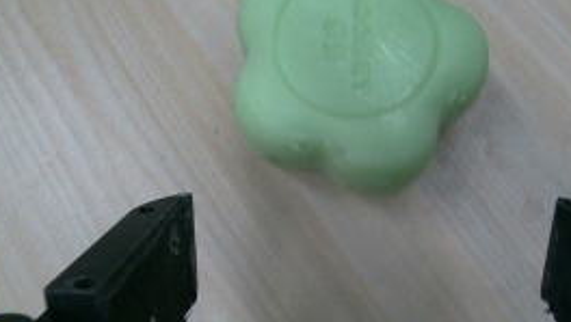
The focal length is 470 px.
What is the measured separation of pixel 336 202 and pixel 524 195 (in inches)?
2.20

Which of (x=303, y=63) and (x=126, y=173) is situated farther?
(x=126, y=173)

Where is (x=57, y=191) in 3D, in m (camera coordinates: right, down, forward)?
(-0.068, 0.009, 0.147)

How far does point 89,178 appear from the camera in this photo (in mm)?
147

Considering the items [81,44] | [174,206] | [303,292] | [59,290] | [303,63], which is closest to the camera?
[59,290]

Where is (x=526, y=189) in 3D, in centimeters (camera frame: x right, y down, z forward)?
(7.2, 0.8, 13.4)

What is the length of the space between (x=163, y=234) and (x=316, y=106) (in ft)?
0.150

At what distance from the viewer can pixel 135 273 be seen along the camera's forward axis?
0.071 meters

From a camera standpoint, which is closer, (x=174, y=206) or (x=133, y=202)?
(x=174, y=206)

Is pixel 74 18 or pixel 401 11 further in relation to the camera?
pixel 74 18

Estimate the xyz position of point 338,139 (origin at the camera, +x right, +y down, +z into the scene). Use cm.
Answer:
(1.2, -0.5, 10.7)

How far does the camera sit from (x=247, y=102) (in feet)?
0.367

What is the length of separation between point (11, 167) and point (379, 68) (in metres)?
0.116

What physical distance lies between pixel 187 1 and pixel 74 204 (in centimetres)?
7.3

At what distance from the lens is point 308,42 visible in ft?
0.364

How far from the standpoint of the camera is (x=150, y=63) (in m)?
0.153

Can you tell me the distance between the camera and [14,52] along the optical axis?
159 millimetres

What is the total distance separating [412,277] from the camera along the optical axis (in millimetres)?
132

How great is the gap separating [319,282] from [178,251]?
0.060 meters

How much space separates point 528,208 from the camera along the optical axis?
0.133 metres

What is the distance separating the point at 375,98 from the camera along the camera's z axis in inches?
4.17

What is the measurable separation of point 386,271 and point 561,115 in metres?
0.072

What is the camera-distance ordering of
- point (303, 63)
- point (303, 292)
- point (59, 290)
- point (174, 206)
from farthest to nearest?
point (303, 292) > point (303, 63) > point (174, 206) > point (59, 290)
